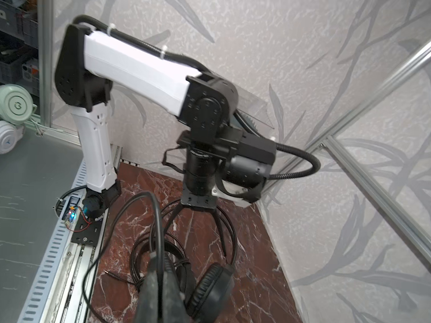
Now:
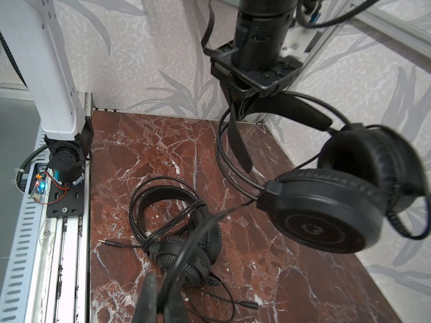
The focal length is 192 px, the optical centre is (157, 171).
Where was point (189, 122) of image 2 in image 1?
hidden
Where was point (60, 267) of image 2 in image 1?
[72, 283]
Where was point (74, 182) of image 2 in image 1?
[96, 219]
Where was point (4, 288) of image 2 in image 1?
[31, 288]
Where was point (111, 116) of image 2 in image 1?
[132, 169]
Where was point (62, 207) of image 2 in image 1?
[83, 237]
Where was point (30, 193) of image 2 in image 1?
[63, 219]
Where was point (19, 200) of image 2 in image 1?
[54, 222]
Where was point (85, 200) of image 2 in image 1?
[100, 235]
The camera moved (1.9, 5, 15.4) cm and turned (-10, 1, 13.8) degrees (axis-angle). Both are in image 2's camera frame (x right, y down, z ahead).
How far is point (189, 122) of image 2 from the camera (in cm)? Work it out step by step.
Same point in image 1: hidden, so can't triangulate
Estimated depth ~ 69.8 cm
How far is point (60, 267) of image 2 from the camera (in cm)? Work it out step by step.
Same point in image 1: (72, 283)
Lens distortion: small, but non-square pixels can throw off triangulation
Estimated depth ~ 35.3 cm
